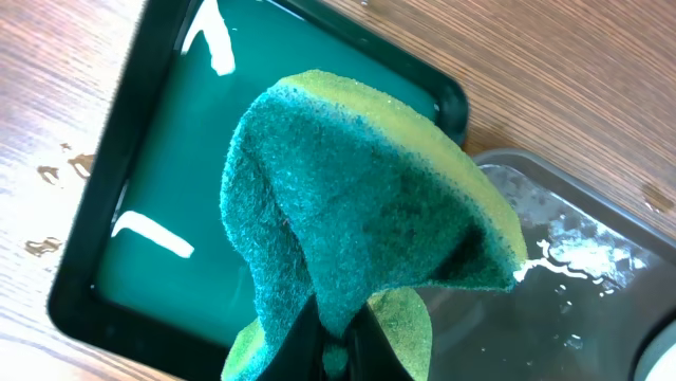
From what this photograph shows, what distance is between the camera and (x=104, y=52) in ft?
0.724

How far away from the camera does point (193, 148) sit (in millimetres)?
236

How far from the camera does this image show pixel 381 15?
0.716ft

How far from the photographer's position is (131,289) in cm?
26.6

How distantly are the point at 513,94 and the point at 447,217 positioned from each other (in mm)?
204

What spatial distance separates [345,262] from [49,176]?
0.269 meters

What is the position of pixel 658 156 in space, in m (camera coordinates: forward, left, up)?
(0.249, -0.234, 0.026)

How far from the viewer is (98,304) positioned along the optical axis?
0.263 metres

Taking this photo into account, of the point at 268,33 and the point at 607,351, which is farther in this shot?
the point at 607,351

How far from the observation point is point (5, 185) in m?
0.244

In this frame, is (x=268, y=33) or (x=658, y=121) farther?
(x=658, y=121)

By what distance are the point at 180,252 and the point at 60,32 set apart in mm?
164

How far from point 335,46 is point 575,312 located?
0.286 m

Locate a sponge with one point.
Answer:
(359, 201)

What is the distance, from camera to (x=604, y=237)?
264mm

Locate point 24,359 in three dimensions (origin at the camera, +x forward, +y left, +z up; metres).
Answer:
(0.288, 0.266, -0.142)

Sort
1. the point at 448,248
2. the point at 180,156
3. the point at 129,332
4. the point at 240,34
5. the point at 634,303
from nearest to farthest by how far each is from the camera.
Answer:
the point at 448,248, the point at 240,34, the point at 180,156, the point at 129,332, the point at 634,303

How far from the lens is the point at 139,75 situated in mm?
199
